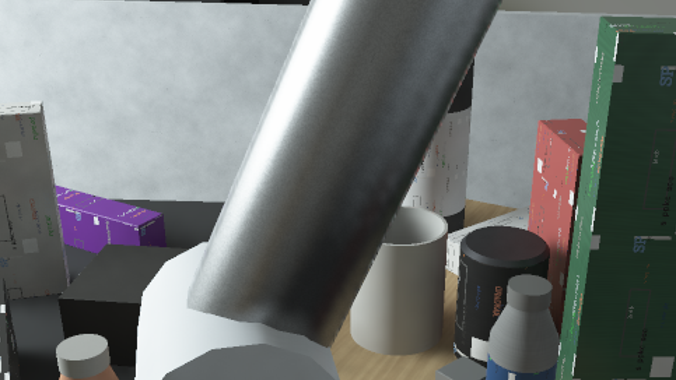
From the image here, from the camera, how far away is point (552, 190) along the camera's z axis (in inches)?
29.01

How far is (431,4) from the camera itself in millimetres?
310

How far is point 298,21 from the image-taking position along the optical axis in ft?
3.863

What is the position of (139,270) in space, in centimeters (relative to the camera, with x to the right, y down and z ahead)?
(-17.3, 7.1, 77.2)

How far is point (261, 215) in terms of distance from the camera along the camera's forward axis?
0.341 m

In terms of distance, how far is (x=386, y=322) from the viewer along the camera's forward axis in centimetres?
74.1

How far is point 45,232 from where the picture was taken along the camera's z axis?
0.838m

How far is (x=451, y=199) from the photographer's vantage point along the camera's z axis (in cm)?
92.5

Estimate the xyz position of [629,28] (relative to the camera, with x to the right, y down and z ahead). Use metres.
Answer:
(0.188, -0.104, 0.557)

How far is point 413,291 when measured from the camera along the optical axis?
72.9 centimetres

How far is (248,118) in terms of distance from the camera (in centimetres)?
123.3
